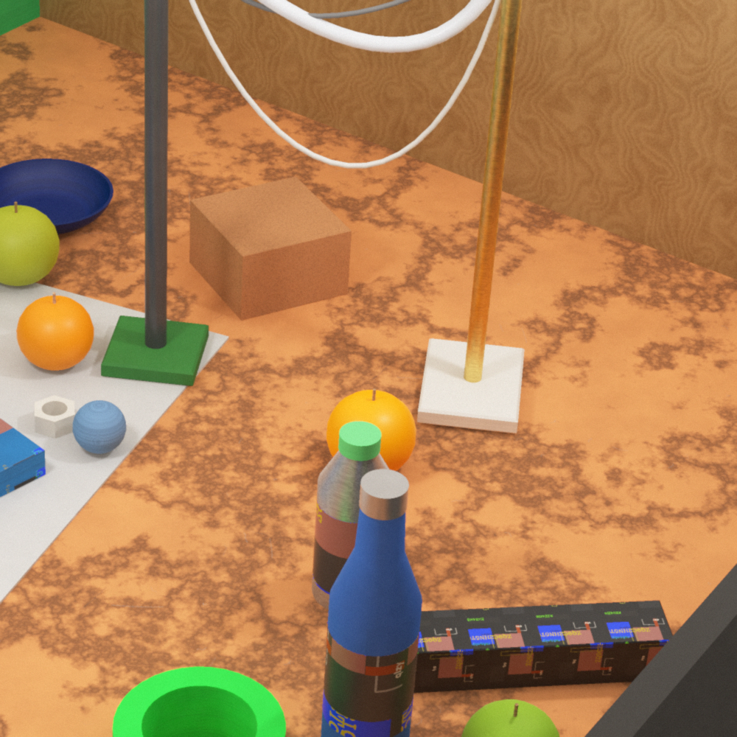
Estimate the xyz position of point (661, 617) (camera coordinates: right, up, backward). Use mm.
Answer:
(210, -179, -1528)

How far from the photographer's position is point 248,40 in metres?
2.209

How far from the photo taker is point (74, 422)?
1694 millimetres

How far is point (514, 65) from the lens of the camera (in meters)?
1.634

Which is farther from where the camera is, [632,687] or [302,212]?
[302,212]

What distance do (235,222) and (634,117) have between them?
0.388 metres

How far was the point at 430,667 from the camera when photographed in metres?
1.492

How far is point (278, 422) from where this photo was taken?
1.763 m

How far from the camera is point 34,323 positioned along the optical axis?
1.768 metres

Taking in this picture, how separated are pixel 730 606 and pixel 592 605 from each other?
0.348m

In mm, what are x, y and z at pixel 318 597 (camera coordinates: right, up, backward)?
(-37, -169, -1577)

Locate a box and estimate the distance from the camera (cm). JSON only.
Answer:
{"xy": [269, 248], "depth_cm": 186.1}

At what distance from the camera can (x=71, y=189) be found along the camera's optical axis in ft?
6.697

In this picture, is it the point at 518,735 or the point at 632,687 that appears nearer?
the point at 632,687

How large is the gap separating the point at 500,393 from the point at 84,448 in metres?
0.351

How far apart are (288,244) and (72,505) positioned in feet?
1.126

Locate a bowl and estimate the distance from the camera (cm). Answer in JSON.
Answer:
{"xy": [57, 191], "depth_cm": 204.2}

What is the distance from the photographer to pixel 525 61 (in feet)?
6.625
